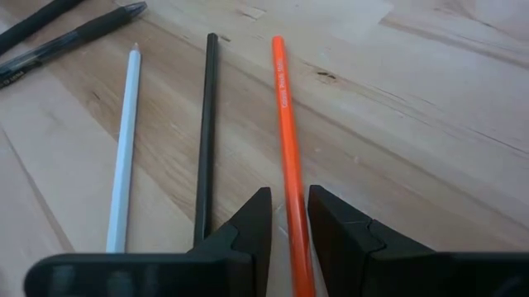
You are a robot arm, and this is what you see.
Quick check: fingertips to the thin black pencil at pixel x=207, y=124, along the approach axis, how far? Use a full sentence.
Depth-wise, along the approach, the thin black pencil at pixel x=207, y=124 lies in front of the fingers by 39 millimeters.
From the jaws, how far left or right is the white pencil at pixel x=124, y=157? Use a full sentence.
Lining my fingers up with the white pencil at pixel x=124, y=157 takes a sideways move of 82 millimeters to the left.
How far to the left or right of where the gripper is pointing is the thin black pencil at pixel x=207, y=124? Use a full sentence.
In the left-right direction, the thin black pencil at pixel x=207, y=124 is displaced from the claw by 41 millimeters to the left.
To line the hand up with the orange pencil at pixel x=284, y=131, how far left or right, and how far up or down? Use a full sentence.
The planar move that aligns the end effector with the orange pencil at pixel x=284, y=131 is 1 millimeter to the left and 19 millimeters up.
